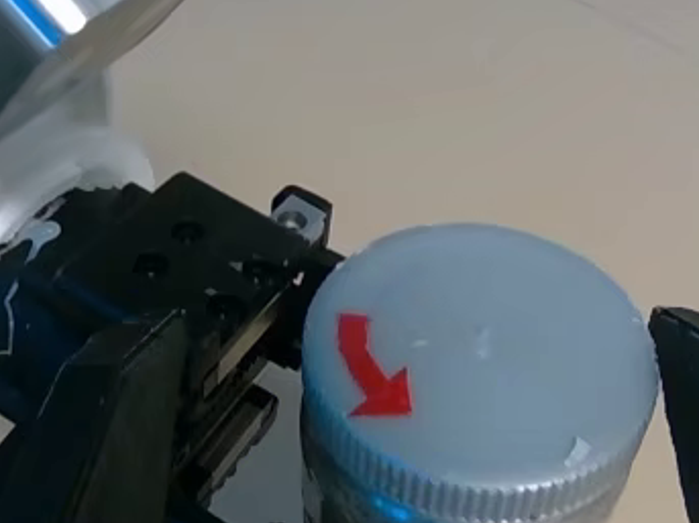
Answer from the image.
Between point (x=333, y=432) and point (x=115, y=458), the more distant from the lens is point (x=333, y=432).
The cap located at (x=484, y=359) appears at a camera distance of 11.2 centimeters.
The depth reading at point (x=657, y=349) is 12.2 centimeters.
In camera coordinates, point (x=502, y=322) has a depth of 11.7 centimeters.
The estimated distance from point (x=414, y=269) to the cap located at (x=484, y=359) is 1.9 centimeters.
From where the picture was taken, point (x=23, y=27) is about 8.9 centimeters away.
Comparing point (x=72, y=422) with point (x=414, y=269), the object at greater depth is point (x=414, y=269).
